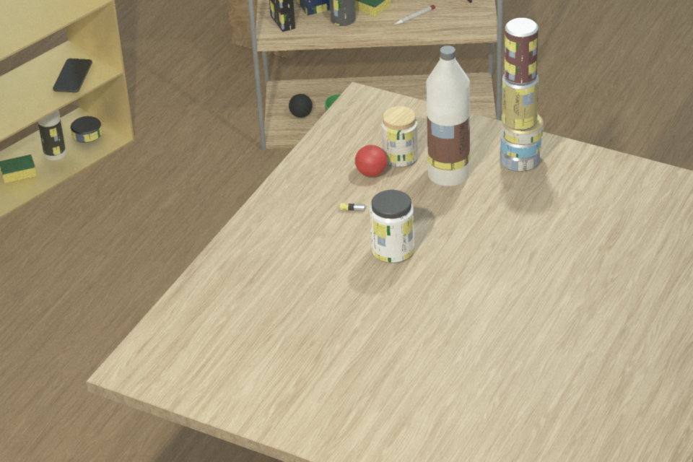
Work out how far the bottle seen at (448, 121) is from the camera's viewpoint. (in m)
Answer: 3.74 m
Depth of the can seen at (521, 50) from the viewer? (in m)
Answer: 3.69 m
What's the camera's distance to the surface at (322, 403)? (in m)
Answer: 3.36 m
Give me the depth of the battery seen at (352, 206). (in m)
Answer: 3.78 m
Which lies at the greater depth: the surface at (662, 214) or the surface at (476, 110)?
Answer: the surface at (476, 110)
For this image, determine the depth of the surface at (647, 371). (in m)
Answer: 3.38 m
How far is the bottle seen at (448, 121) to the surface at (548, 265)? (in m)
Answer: 0.36 m
